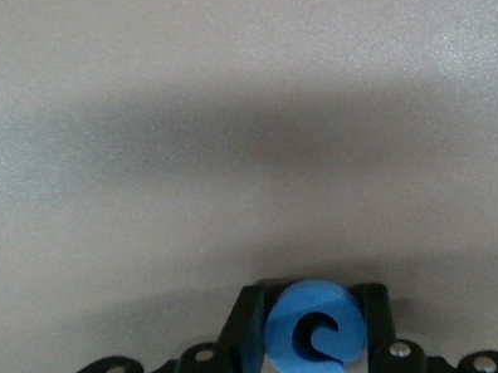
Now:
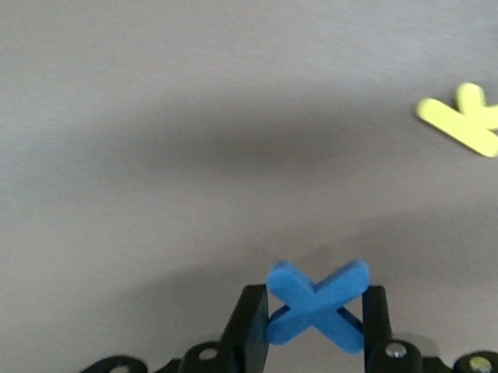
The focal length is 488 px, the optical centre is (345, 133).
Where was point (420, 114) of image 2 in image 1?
out of view
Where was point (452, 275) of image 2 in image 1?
out of view
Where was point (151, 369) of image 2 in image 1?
on the gripper
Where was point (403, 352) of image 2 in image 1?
on the gripper
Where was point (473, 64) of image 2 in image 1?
out of view
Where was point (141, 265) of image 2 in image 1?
out of view
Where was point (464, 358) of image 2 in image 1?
on the gripper
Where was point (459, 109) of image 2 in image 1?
out of view
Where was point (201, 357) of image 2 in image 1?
on the gripper
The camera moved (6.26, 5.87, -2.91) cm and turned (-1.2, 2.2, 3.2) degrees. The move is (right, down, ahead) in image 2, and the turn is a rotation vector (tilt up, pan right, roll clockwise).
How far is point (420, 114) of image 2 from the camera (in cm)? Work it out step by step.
Same point in image 1: out of view, so can't triangulate
Depth by eye ≈ 17.8 cm
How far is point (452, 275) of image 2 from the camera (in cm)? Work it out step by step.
Same point in image 1: out of view, so can't triangulate
Depth by eye ≈ 19.0 cm
